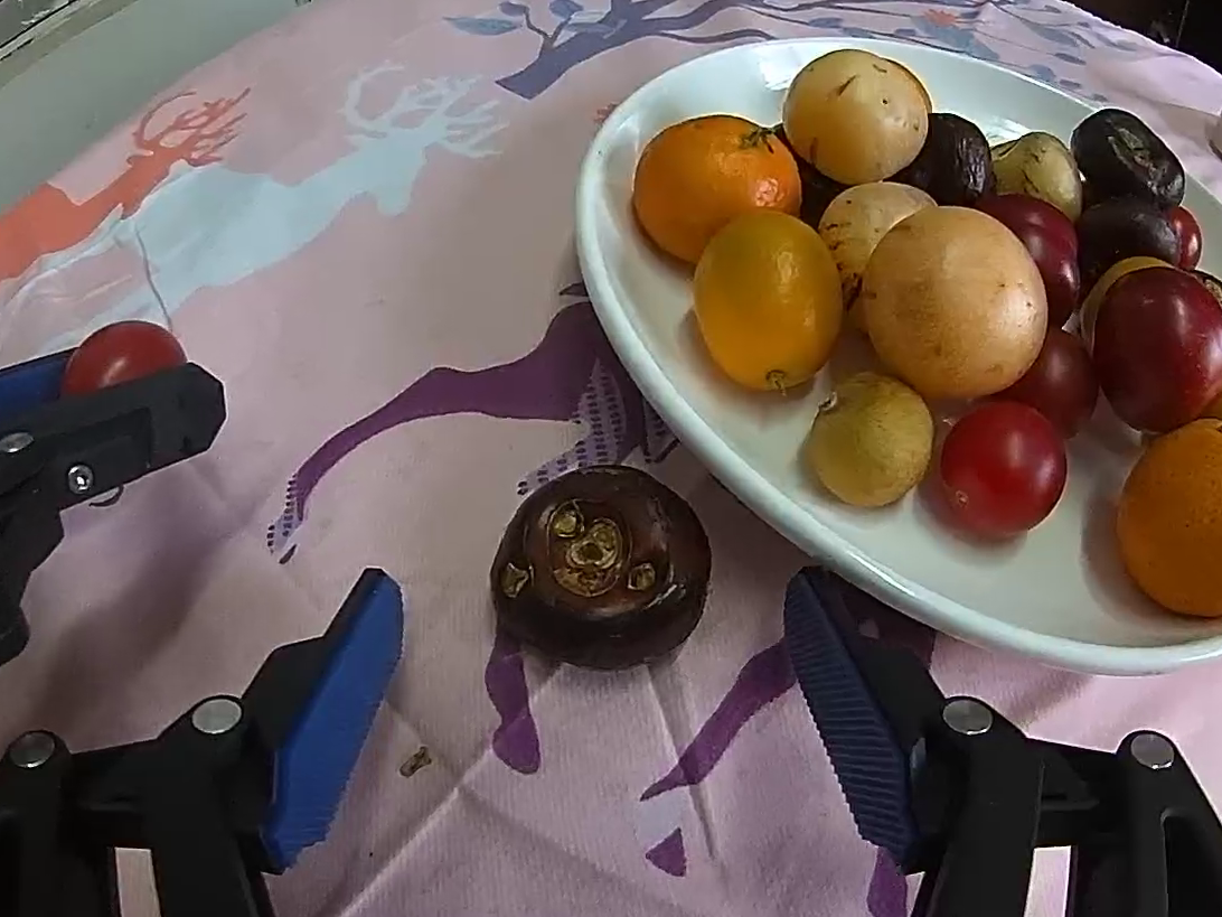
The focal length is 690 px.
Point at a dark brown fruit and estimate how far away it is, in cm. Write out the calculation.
Position in the image: (603, 583)
Opposite edges: (503, 539), (707, 595)
Size in pixels = √((707 − 503)² + (595 − 539)²) = 212 px
Actual size ≈ 4.1 cm
Distance = focal length × actual size ÷ size in pixels = 690 × 4.1 ÷ 212 = 13.3 cm
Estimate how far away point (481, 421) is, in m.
0.172
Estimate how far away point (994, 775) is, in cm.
6.1
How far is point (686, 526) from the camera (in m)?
0.130
